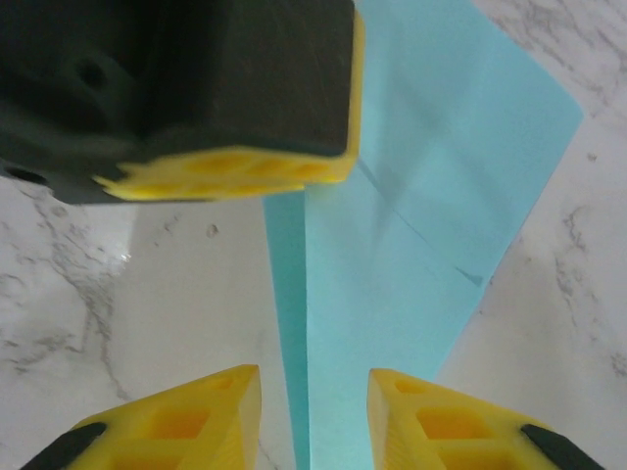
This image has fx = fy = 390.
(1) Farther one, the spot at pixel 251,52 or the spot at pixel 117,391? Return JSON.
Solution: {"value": "spot at pixel 117,391"}
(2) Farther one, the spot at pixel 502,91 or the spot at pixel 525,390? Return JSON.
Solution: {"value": "spot at pixel 502,91"}
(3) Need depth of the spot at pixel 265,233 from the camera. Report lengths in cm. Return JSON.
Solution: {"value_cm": 14.0}
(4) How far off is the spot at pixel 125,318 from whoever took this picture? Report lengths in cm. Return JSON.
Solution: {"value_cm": 12.8}
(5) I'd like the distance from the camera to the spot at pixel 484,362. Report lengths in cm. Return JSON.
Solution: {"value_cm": 12.7}
